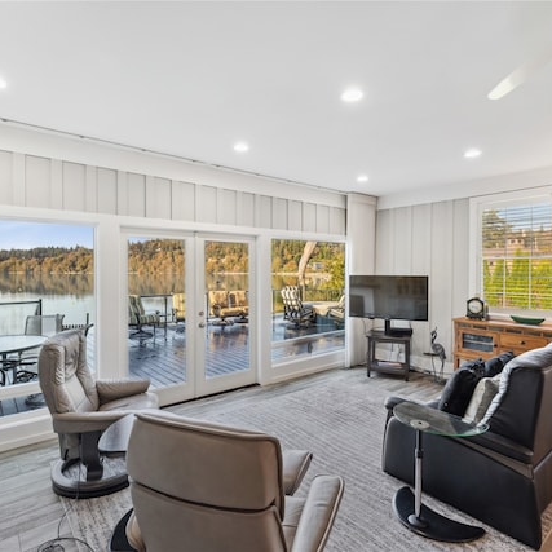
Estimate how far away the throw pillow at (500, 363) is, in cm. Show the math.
Edge pixels: (483, 376), (515, 356)
Real span ≈ 27.1 cm
Span in the image = √((515 − 483)² + (376 − 356)²) = 38 px
Focal length ≈ 370 px
Distance = focal length × real span ÷ span in the image = 370 × 27.1 ÷ 38 = 263.9 cm
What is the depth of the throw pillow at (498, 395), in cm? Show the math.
Edge pixels: (505, 366), (488, 422)
Real span ≈ 35.2 cm
Span in the image = √((505 − 488)² + (422 − 366)²) = 59 px
Distance = focal length × real span ÷ span in the image = 370 × 35.2 ÷ 59 = 220.7 cm
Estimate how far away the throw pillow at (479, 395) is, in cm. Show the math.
Edge pixels: (498, 374), (471, 422)
Real span ≈ 35.3 cm
Span in the image = √((498 − 471)² + (422 − 374)²) = 55 px
Distance = focal length × real span ÷ span in the image = 370 × 35.3 ÷ 55 = 237.5 cm
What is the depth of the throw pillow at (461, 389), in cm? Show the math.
Edge pixels: (468, 368), (448, 413)
Real span ≈ 32.6 cm
Span in the image = √((468 − 448)² + (413 − 368)²) = 49 px
Distance = focal length × real span ÷ span in the image = 370 × 32.6 ÷ 49 = 246.2 cm
